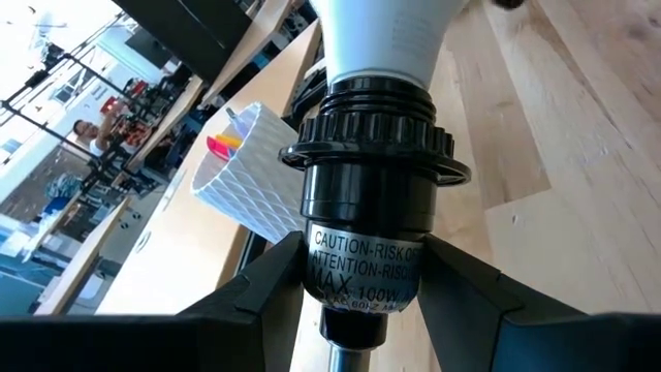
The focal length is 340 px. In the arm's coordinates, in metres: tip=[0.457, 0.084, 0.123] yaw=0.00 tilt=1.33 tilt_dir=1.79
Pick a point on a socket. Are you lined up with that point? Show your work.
Socket: at (374, 196)
Spot straight below the gripper: (524, 370)
Offset right in the picture ≈ 0.022 m (as if seen from straight overhead; perspective puts the point's pixel left of the landing spot)
Offset up in the picture ≈ -0.012 m (as if seen from straight overhead; perspective puts the point's pixel above the landing spot)
Picture right, in the arm's axes = (cos(yaw), sin(yaw)) = (cos(0.00), sin(0.00)) = (1.000, 0.000)
Picture up, in the arm's axes = (-sin(yaw), cos(yaw)) = (0.000, 1.000)
Move = offset right × picture right + offset up × picture up = 0.022 × (1.000, 0.000) + (-0.012) × (0.000, 1.000) = (0.022, -0.012) m
Target = tip + move = (0.457, 0.084) + (0.022, -0.012) = (0.479, 0.072) m
Length of the move = √(0.022² + (-0.012)²) = 0.025 m
Lined up (within 0.02 m)? 0.025 ≥ 0.02, so no
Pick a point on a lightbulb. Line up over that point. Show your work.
Lightbulb: at (384, 37)
Spot straight below the gripper: (524, 370)
Offset right in the picture ≈ 0.044 m (as if seen from straight overhead; perspective puts the point's pixel left of the landing spot)
Offset up in the picture ≈ 0.017 m
Picture right, in the arm's axes = (cos(yaw), sin(yaw)) = (cos(0.00), sin(0.00)) = (1.000, 0.000)
Picture up, in the arm's axes = (-sin(yaw), cos(yaw)) = (0.000, 1.000)
Move = offset right × picture right + offset up × picture up = 0.044 × (1.000, 0.000) + 0.017 × (0.000, 1.000) = (0.044, 0.017) m
Target = tip + move = (0.457, 0.084) + (0.044, 0.017) = (0.501, 0.101) m
Length of the move = √(0.044² + 0.017²) = 0.047 m
Lined up before the move (within 0.02 m)? 0.047 ≥ 0.02, so no
